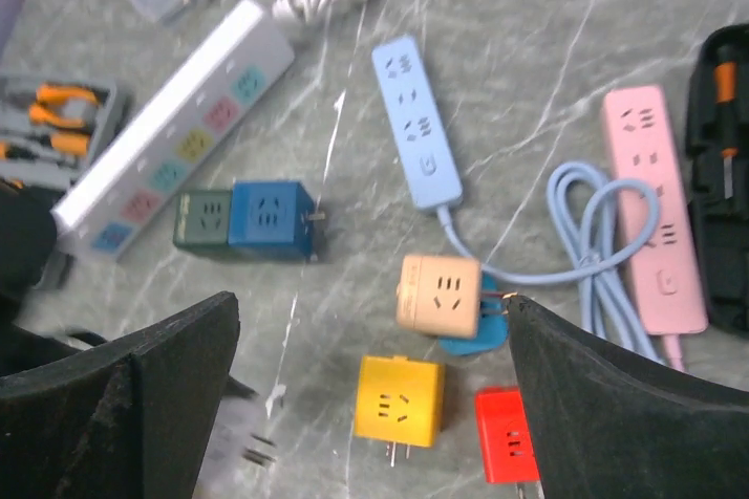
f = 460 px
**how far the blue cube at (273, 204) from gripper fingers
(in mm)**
264 millimetres

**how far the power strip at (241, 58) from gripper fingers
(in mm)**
373 millimetres

